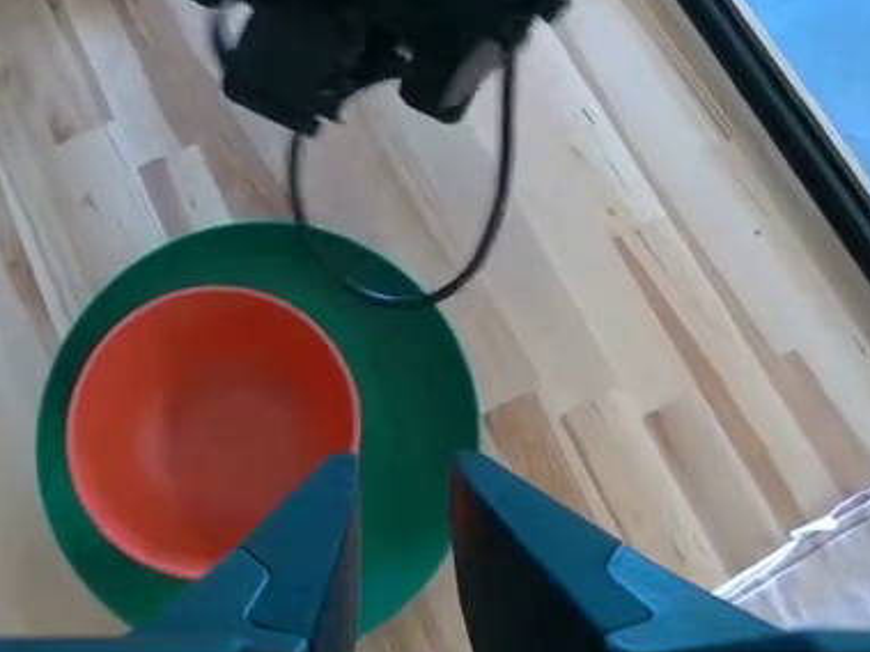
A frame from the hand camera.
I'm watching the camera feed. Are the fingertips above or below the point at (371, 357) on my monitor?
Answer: below
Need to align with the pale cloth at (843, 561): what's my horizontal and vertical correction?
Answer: right 28.4 cm, then down 21.0 cm
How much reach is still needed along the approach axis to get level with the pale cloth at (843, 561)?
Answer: 27.1 cm
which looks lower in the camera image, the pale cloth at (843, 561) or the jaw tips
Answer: the pale cloth at (843, 561)
